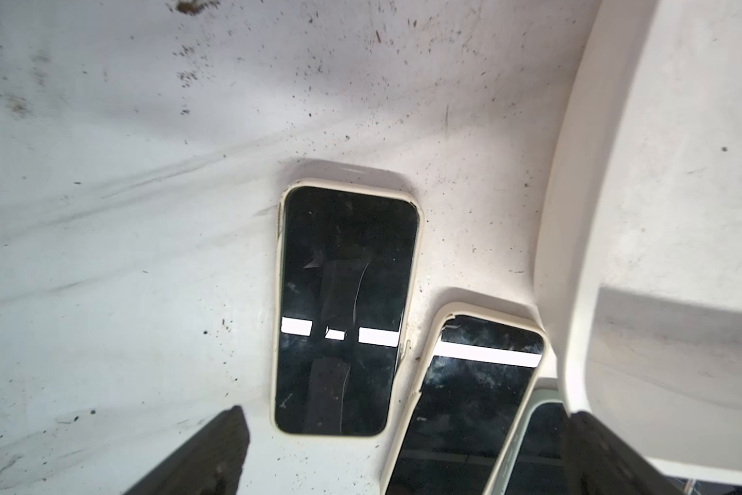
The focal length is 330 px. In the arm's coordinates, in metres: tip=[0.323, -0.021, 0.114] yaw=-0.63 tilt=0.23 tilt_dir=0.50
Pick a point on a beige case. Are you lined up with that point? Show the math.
Beige case: at (450, 309)
Where the gripper would land: (392, 288)
Gap right in the image ≈ 0.036 m
Gap up in the image ≈ -0.016 m
Image right, in the arm's axes = (cos(yaw), sin(yaw)) = (cos(-0.63), sin(-0.63)) = (0.808, -0.589)
Image up, in the arm's axes = (-sin(yaw), cos(yaw)) = (0.589, 0.808)
Move = gap right × image right + gap up × image up = 0.036 × (0.808, -0.589) + (-0.016) × (0.589, 0.808) = (0.020, -0.034) m
Goal = tip + move = (0.323, -0.021) + (0.020, -0.034) = (0.343, -0.055) m
Length of the move = √(0.020² + (-0.034)²) = 0.039 m
Lined up (within 0.02 m)? 0.039 ≥ 0.02, so no
